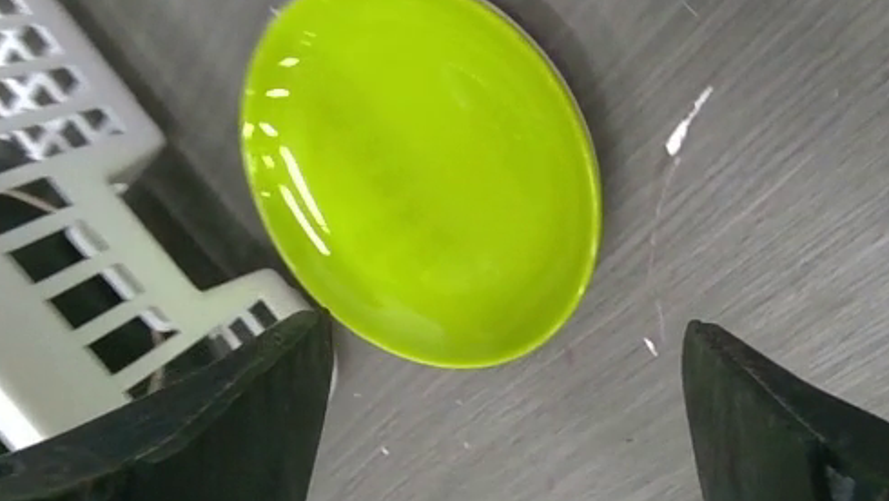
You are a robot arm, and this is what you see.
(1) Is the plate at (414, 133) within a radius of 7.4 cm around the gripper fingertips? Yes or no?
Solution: no
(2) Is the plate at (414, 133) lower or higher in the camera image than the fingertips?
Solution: higher
